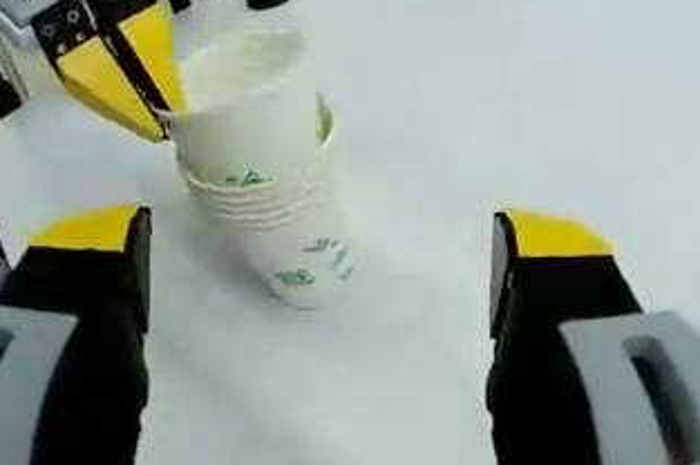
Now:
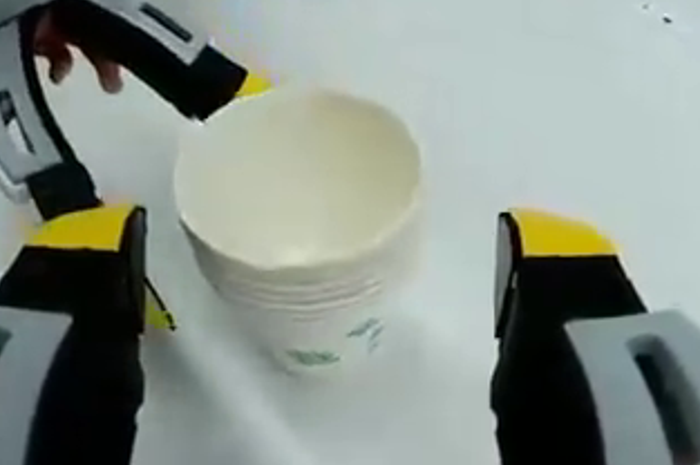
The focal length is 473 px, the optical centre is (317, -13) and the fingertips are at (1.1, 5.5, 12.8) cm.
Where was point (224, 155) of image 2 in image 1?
[208, 114]
